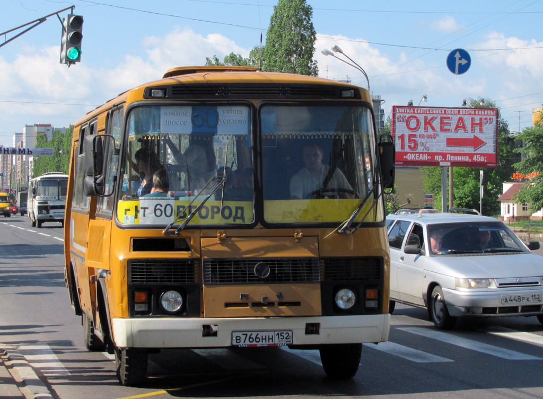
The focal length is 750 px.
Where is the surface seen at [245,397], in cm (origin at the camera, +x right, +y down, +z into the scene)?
(-22, 166, 629)

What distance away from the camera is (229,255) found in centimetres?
610

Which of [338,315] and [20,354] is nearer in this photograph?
[338,315]

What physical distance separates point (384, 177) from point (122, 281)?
244cm

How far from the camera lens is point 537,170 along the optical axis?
57.7m

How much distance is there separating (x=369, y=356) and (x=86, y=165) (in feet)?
12.8

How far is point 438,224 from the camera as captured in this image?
1121 cm

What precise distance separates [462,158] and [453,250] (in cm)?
2373

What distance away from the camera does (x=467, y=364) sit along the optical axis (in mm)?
7918

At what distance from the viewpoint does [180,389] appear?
6.60m

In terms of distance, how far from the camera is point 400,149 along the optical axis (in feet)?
110

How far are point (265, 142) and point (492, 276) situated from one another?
4.89 meters

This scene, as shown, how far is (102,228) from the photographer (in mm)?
6746

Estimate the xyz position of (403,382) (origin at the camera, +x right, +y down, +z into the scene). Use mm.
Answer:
(1230, 1701, 6988)

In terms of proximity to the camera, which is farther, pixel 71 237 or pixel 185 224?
pixel 71 237

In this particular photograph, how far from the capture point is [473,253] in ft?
35.1

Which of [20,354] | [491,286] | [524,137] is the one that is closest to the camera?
[20,354]

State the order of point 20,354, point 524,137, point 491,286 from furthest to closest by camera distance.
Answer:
point 524,137 > point 491,286 > point 20,354

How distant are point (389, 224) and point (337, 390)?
21.2ft

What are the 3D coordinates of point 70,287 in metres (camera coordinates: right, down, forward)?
(-2.57, 1.13, 9.61)

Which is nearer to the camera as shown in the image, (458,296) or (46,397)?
(46,397)

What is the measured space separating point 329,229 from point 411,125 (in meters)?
28.1

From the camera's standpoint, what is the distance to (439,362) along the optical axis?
8.03 metres
